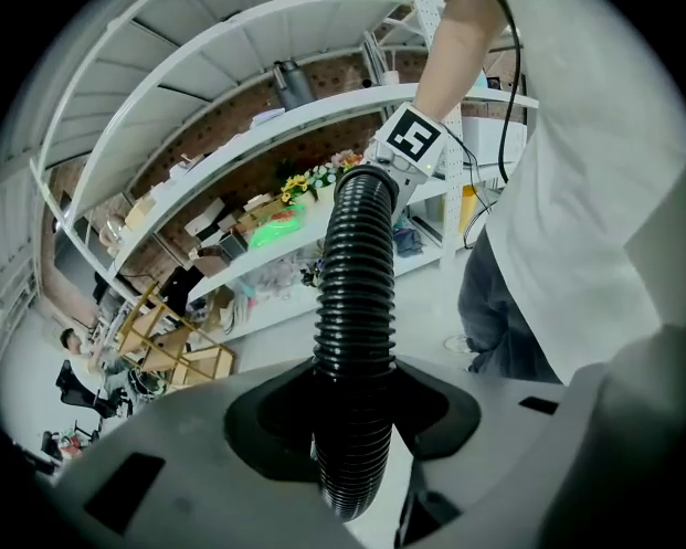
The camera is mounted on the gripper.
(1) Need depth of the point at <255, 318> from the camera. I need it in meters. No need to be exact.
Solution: 1.04 m
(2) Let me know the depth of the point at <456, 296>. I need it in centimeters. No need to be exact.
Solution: 88 cm
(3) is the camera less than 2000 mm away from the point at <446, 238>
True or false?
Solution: true
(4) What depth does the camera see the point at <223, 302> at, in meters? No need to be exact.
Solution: 1.12 m
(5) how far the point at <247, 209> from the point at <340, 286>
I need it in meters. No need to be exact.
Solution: 1.18 m
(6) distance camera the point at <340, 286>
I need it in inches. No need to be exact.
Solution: 4 in
